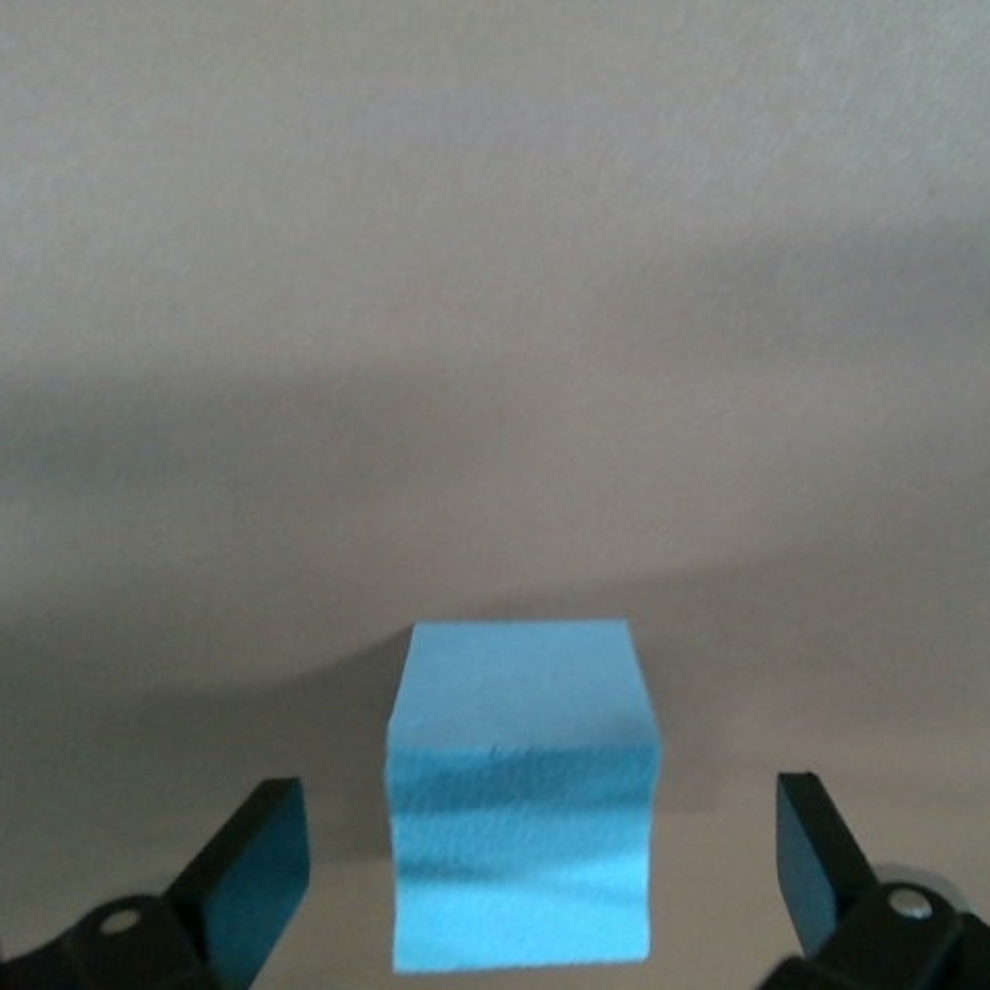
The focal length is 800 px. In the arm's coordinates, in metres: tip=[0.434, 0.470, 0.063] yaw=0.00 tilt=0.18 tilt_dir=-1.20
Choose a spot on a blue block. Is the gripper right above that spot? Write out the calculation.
Blue block: pixel (522, 815)
Going straight down, the gripper lands at: (542, 780)
Error right in the picture ≈ -0.004 m
Error up in the picture ≈ -0.008 m
Picture right, in the arm's axes = (cos(yaw), sin(yaw)) = (cos(0.00), sin(0.00)) = (1.000, 0.000)
Picture up, in the arm's axes = (-sin(yaw), cos(yaw)) = (0.000, 1.000)
Move = error right · picture right + error up · picture up = -0.004 · (1.000, 0.000) + (-0.008) · (0.000, 1.000) = (-0.004, -0.008) m
New position = tip + move = (0.434, 0.470) + (-0.004, -0.008) = (0.430, 0.462) m
Length of the move = √((-0.004)² + (-0.008)²) = 0.009 m
Lined up (within 0.02 m)? 0.009 < 0.02, so yes
